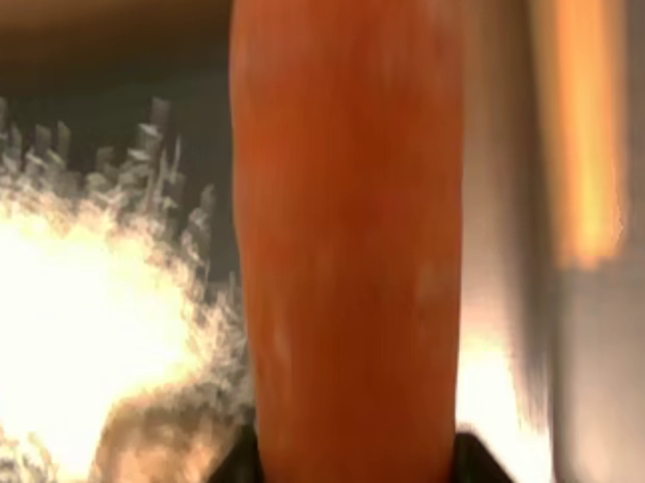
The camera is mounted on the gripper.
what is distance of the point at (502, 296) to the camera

Around 23.1 centimeters

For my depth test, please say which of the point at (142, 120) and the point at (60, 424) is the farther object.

The point at (60, 424)

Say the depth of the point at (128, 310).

Around 25.0 centimeters

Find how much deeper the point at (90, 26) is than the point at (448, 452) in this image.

Around 14.8 centimeters

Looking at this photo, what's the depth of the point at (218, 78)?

Around 22.5 centimeters

